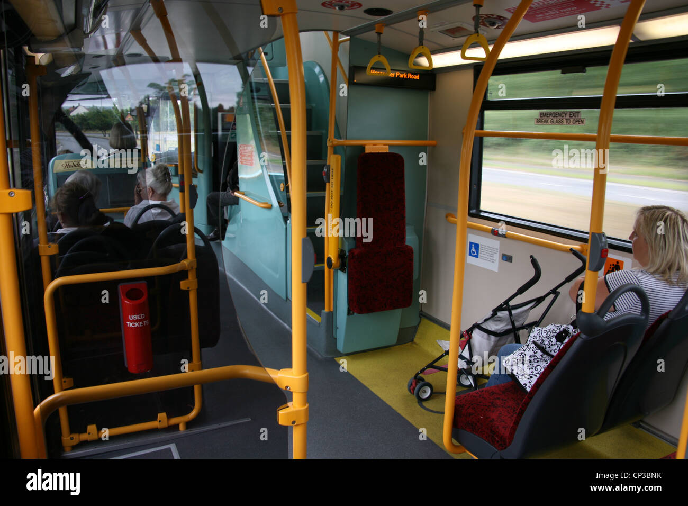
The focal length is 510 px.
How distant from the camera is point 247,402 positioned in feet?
7.72

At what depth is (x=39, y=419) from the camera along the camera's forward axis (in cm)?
153

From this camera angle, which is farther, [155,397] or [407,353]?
[407,353]

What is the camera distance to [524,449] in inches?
97.3

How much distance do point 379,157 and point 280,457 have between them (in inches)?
111

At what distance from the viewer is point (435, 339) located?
16.6 feet

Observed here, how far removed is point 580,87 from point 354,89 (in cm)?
177

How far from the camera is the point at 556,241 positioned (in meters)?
3.96

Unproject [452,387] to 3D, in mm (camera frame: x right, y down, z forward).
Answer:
(619, 771, 2893)

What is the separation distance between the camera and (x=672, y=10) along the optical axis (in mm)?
2801

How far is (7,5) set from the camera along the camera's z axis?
4.10 feet

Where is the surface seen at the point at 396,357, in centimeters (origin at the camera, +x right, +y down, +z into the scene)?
(49, 98, 475)

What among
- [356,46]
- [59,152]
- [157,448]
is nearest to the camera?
[59,152]

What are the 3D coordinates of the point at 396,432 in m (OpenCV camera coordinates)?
(0.37, 1.27, 3.58)

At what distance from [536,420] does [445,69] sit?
339 cm

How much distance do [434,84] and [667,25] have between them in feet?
7.08

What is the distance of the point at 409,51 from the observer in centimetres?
448

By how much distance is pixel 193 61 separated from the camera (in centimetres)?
181

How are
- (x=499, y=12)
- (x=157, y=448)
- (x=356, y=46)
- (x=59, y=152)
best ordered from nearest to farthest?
1. (x=59, y=152)
2. (x=157, y=448)
3. (x=499, y=12)
4. (x=356, y=46)

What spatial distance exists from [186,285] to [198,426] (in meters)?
0.77

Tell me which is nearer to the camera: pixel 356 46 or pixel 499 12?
pixel 499 12

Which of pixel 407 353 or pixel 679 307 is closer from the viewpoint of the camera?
pixel 679 307

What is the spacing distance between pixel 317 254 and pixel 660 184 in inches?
135
